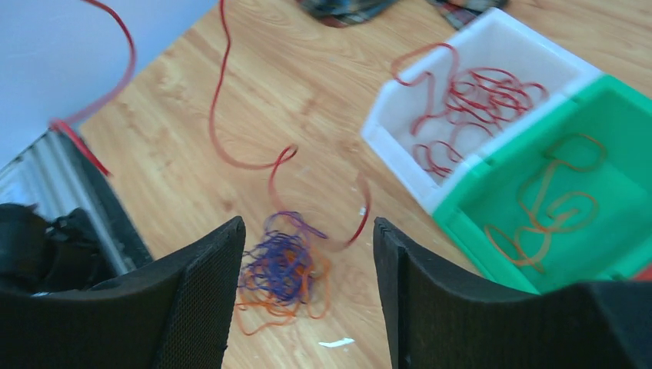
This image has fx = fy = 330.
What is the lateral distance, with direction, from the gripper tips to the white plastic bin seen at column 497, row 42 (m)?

About 0.184 metres right.

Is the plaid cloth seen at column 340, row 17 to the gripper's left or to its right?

Right, that's it.

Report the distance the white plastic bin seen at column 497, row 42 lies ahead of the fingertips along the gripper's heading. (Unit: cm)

Around 24.6 centimetres to go.

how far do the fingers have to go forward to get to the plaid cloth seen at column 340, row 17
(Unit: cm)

Close to 41.4 centimetres.

